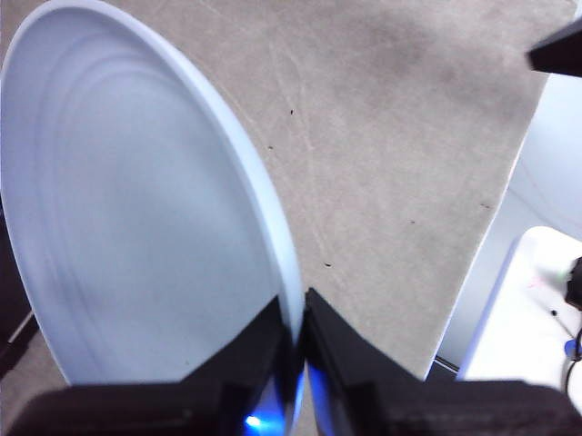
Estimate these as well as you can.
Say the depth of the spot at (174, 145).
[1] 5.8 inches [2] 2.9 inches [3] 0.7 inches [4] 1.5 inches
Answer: 1
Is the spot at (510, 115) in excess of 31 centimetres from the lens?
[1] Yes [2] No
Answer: 1
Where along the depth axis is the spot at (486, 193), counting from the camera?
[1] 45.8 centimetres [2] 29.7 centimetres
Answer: 1
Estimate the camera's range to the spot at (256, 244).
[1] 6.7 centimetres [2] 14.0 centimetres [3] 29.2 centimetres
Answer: 2
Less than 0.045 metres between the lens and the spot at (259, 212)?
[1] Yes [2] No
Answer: 2
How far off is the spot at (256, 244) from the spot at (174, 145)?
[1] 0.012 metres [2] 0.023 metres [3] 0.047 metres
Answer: 3
